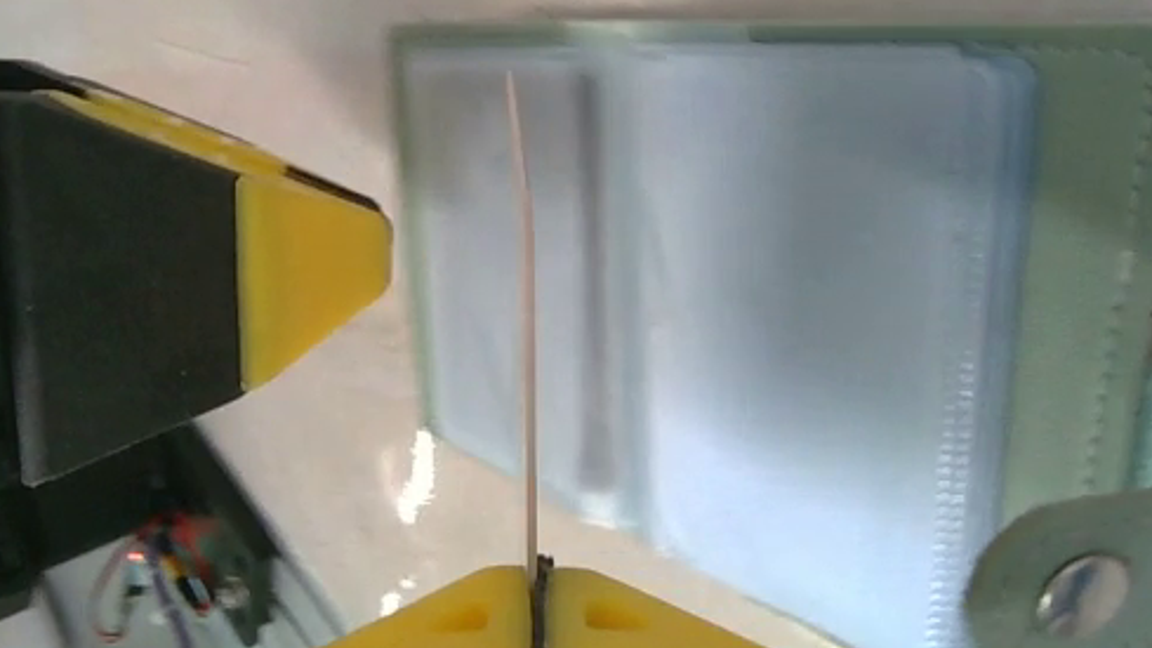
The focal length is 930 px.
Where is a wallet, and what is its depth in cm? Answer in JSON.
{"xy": [851, 262], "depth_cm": 14.2}
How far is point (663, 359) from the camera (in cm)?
17.1
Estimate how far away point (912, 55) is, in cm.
12.9
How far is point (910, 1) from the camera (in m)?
0.13
